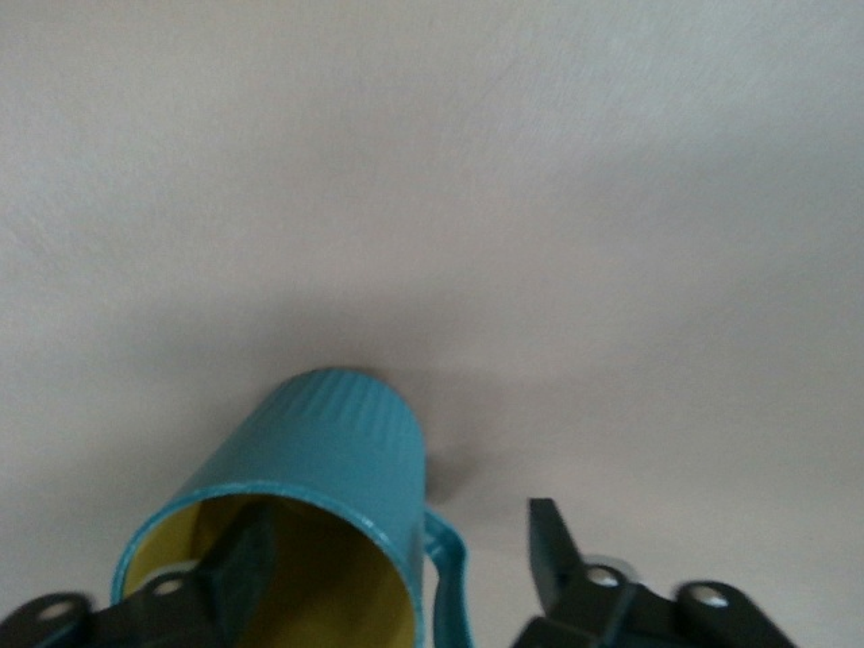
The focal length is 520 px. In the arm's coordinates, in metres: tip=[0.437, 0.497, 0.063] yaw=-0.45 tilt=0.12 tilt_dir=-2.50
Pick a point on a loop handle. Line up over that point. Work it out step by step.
Loop handle: pixel (446, 566)
Spot straight below the gripper: (413, 452)
Error right in the picture ~ 0.013 m
Error up in the picture ~ -0.041 m
Picture right, in the arm's axes = (cos(yaw), sin(yaw)) = (cos(-0.45), sin(-0.45)) = (0.900, -0.435)
Picture up, in the arm's axes = (-sin(yaw), cos(yaw)) = (0.435, 0.900)
Move = error right * picture right + error up * picture up = 0.013 * (0.900, -0.435) + (-0.041) * (0.435, 0.900) = (-0.006, -0.043) m
Target = tip + move = (0.437, 0.497) + (-0.006, -0.043) = (0.431, 0.454) m
Distance to move = sqrt((-0.006)**2 + (-0.043)**2) = 0.043 m
Lined up already (within 0.02 m)? 0.043 >= 0.02, so no
